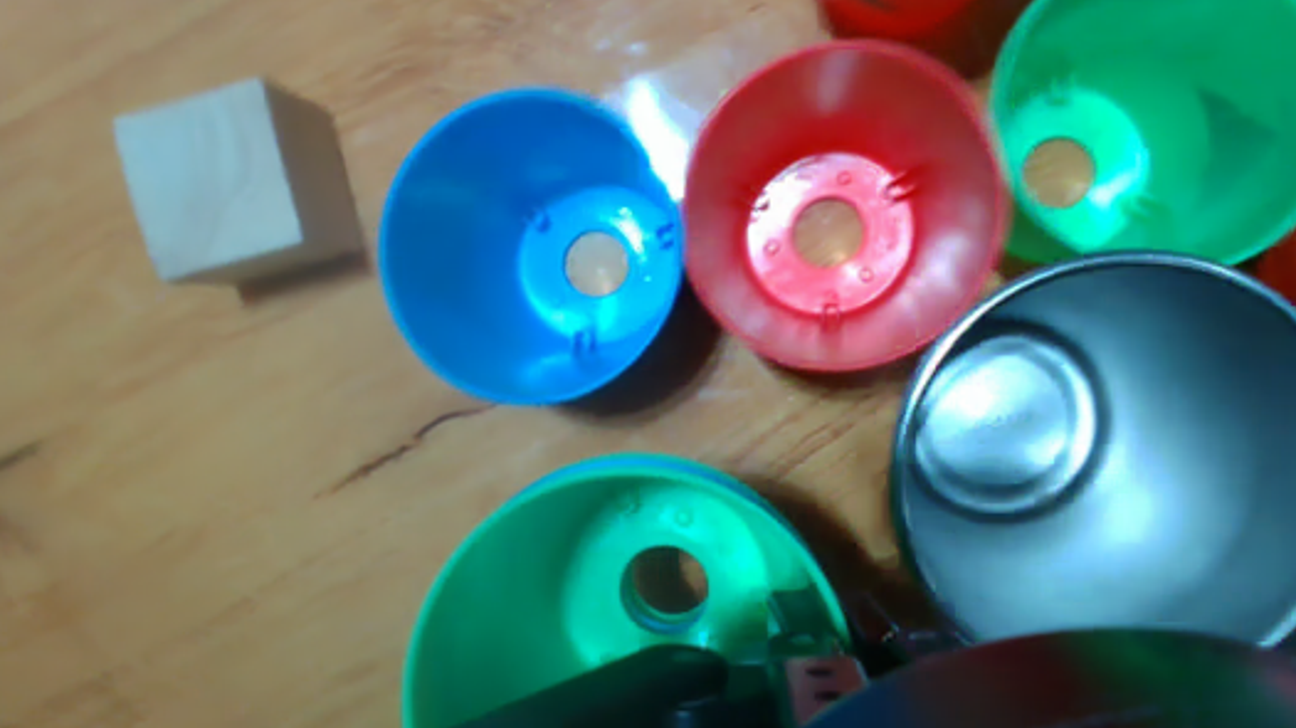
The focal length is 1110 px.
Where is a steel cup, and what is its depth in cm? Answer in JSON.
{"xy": [1126, 455], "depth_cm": 33.0}
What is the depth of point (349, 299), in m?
0.38
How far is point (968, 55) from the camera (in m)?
0.35
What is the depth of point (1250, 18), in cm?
26.9
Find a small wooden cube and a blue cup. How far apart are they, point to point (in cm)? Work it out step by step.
Small wooden cube: pixel (213, 178), depth ≈ 32.3 cm
Blue cup: pixel (529, 245), depth ≈ 36.4 cm
Offset across the image ≈ 8.8 cm
Depth offset = 36.4 - 32.3 = 4.1 cm
Total distance = √(offset across the image² + depth offset²) = √(8.8² + 4.1²) = 9.7 cm
